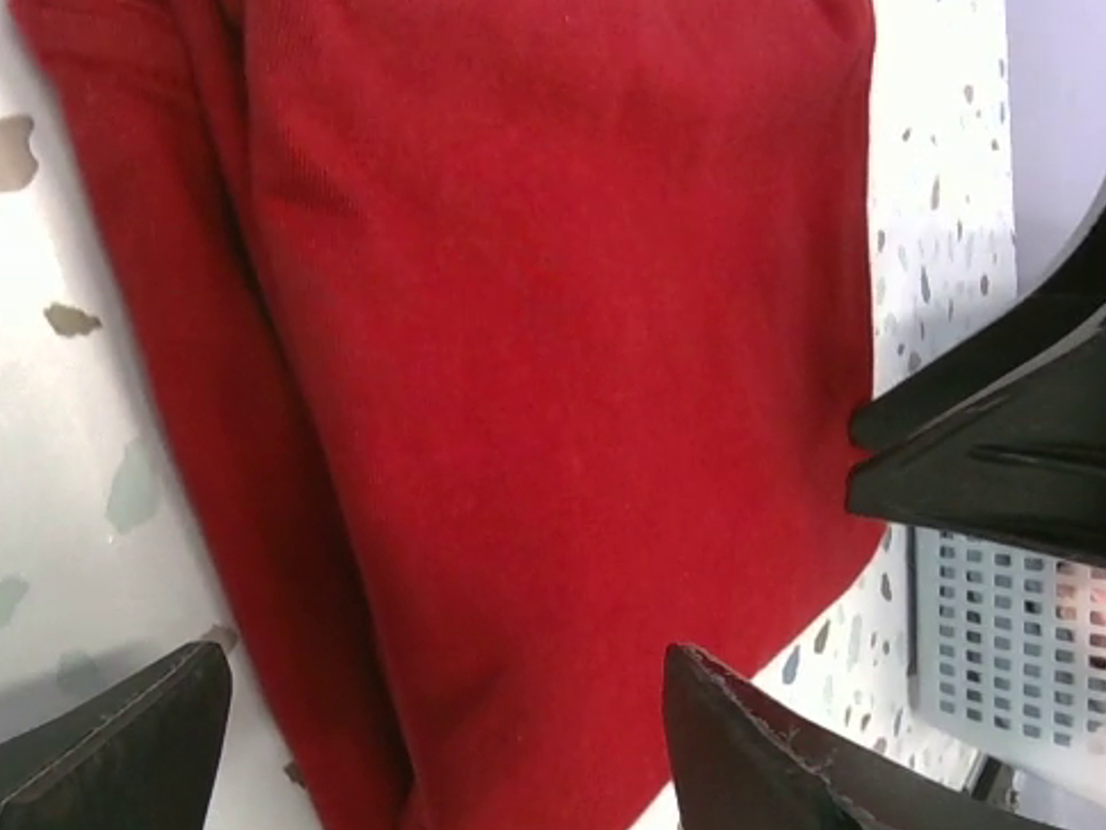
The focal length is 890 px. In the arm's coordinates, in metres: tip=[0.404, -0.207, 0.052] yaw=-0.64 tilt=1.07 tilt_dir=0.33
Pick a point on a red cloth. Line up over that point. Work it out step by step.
Red cloth: at (489, 245)
Going straight down, the gripper lands at: (373, 648)
Offset right in the picture: about 0.019 m
Offset up in the picture: about 0.074 m
Picture right, in the arm's axes = (cos(yaw), sin(yaw)) = (cos(-0.64), sin(-0.64)) = (0.802, -0.597)
Picture up, in the arm's axes = (-sin(yaw), cos(yaw)) = (0.597, 0.802)
Move = offset right * picture right + offset up * picture up = 0.019 * (0.802, -0.597) + 0.074 * (0.597, 0.802) = (0.059, 0.048) m
Target = tip + move = (0.404, -0.207) + (0.059, 0.048) = (0.463, -0.159) m
Length of the move = sqrt(0.059^2 + 0.048^2) = 0.076 m
Already lined up (within 0.02 m)? 0.076 >= 0.02, so no
